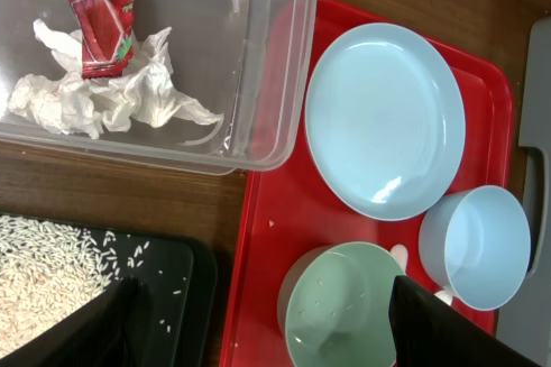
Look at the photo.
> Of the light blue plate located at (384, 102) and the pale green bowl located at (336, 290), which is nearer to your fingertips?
the pale green bowl
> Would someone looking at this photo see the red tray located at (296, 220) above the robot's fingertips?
yes
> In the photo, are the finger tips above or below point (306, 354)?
above
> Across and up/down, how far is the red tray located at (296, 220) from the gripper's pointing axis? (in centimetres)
2.3 cm right, then 11.3 cm down
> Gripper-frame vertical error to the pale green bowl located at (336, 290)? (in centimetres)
17.5 cm down
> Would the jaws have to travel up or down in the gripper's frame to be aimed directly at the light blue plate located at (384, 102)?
down
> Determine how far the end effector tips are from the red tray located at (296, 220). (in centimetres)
~22.9 cm
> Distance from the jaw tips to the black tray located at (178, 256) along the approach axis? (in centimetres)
~15.3 cm
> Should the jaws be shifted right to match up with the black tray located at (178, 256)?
no
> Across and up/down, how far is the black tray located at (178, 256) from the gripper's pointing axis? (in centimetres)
7.2 cm left, then 11.6 cm down
